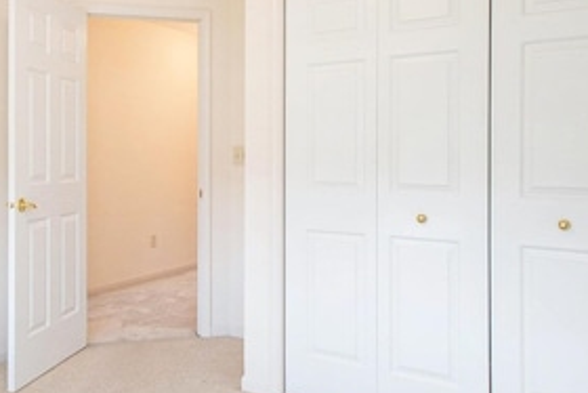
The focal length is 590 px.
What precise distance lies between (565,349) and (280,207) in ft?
4.04

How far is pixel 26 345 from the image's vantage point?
2846 mm

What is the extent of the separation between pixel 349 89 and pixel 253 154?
0.56 metres

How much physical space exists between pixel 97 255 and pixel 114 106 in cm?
127

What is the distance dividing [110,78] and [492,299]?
3676mm

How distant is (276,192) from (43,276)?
1302mm

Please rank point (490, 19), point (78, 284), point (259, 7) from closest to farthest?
point (490, 19) < point (259, 7) < point (78, 284)

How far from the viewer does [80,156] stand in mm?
3353

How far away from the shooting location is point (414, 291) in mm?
2586

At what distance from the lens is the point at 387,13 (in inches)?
98.4

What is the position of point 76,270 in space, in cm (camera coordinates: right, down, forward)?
(-127, 42, 337)

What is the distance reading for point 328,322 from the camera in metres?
2.78

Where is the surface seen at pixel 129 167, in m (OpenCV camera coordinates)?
(-1.49, -0.27, 5.17)

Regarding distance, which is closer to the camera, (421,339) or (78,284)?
(421,339)

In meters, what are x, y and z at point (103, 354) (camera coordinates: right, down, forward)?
(-1.10, 0.89, 3.41)

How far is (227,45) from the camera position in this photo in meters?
3.74

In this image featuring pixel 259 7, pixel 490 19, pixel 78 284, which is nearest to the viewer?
pixel 490 19

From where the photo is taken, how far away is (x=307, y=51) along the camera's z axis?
269 centimetres

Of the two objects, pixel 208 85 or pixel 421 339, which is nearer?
pixel 421 339

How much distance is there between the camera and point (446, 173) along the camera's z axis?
8.09 ft

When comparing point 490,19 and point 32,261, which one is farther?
point 32,261

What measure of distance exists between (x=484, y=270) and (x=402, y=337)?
46 centimetres

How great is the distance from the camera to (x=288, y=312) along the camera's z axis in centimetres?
287
